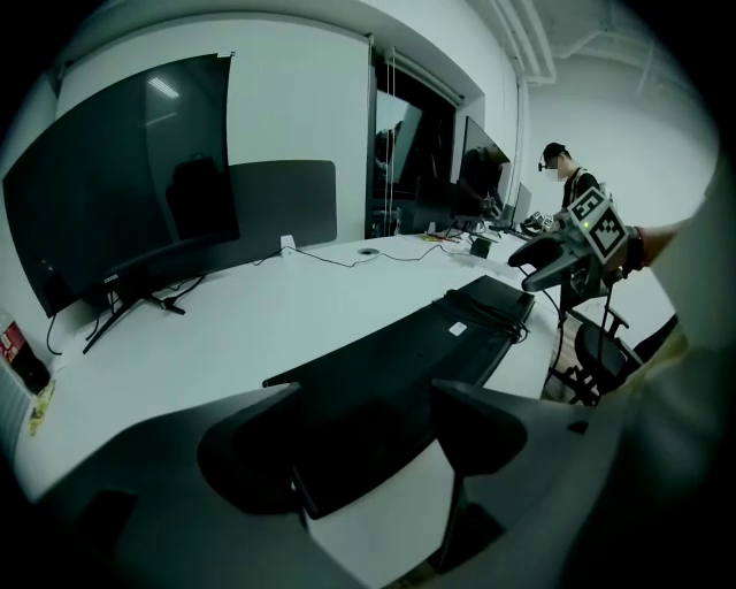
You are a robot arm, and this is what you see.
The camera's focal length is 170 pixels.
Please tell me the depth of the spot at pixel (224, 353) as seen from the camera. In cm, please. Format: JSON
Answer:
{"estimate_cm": 18.3}
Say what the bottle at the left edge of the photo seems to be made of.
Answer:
The bottle seems to be made of plastic.
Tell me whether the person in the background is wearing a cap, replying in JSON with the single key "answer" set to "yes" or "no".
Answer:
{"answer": "yes"}
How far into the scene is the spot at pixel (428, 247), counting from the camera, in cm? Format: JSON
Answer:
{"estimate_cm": 57.6}
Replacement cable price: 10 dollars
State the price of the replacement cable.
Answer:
The replacement cable costs 10 dollars.
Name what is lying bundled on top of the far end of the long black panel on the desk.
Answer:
A bundled black cable is lying on it.
